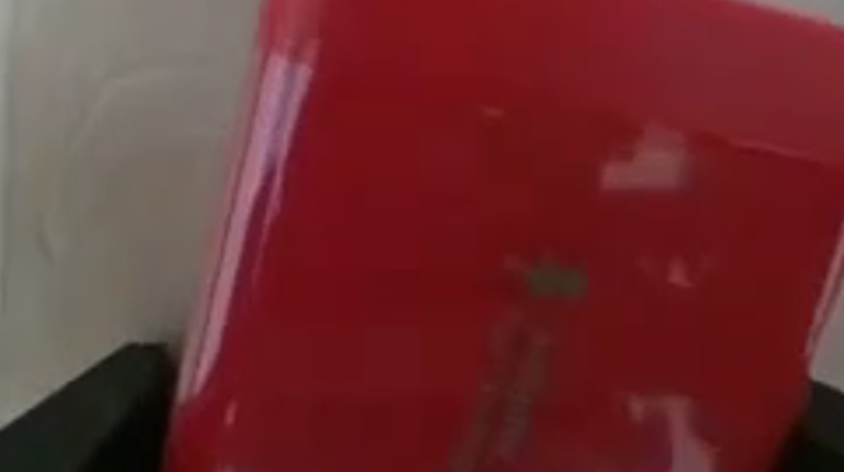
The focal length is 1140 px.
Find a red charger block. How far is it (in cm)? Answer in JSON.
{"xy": [527, 382], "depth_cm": 8.3}
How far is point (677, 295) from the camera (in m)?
0.08
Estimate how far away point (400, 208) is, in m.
0.08
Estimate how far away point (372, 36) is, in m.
0.08
